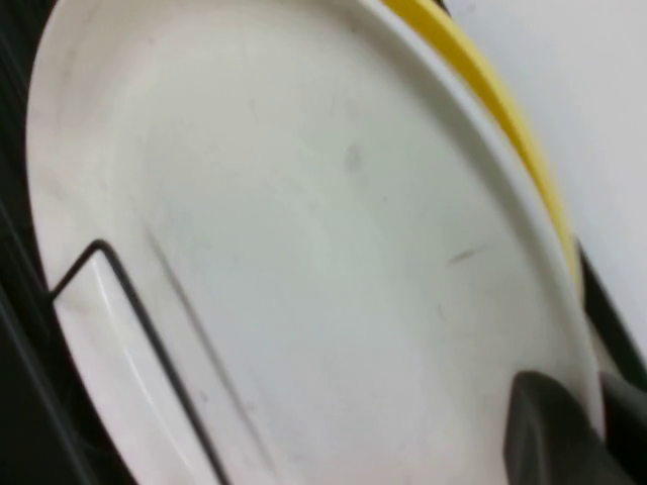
Order the spot at pixel (339, 122) and the spot at pixel (549, 413) by distance to the camera: which is closest?

The spot at pixel (549, 413).

Order the spot at pixel (45, 183) and the spot at pixel (34, 311) by distance to the camera: which is closest?

The spot at pixel (45, 183).

Order the spot at pixel (385, 165) and the spot at pixel (16, 161) by distance to the camera: which is closest?

The spot at pixel (385, 165).

Distance, the spot at pixel (45, 183) to the spot at pixel (16, 161), in centimetres?

7.8 cm.

i need the depth for the spot at pixel (500, 431)
(in centimetres)

13.9 cm.

How distant is the spot at pixel (34, 311) from the spot at pixel (339, 122), in centimetres?

17.5 cm.

Give the 3D distance separating the spot at pixel (385, 165) and the spot at pixel (500, 431). (in centimetres)

6.6 cm.

